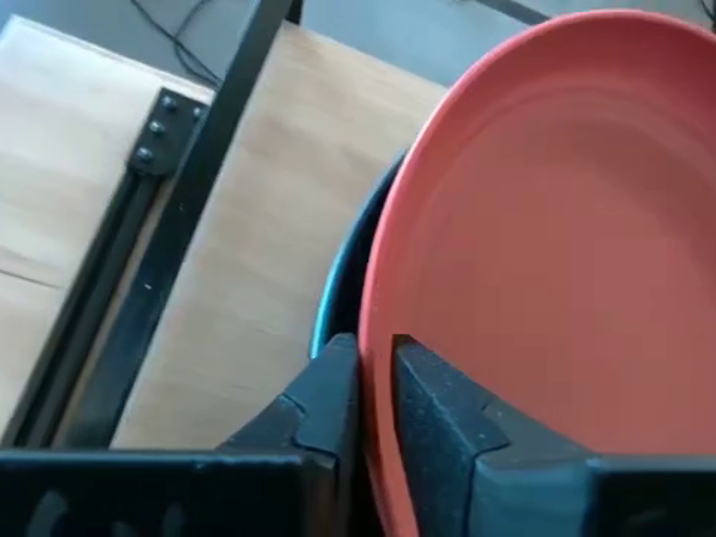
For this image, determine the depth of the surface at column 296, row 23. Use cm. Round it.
About 21 centimeters.
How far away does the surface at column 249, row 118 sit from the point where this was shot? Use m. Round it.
About 0.19 meters.
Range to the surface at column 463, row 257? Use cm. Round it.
About 14 centimeters.
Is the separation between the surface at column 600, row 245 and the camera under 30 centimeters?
Yes.
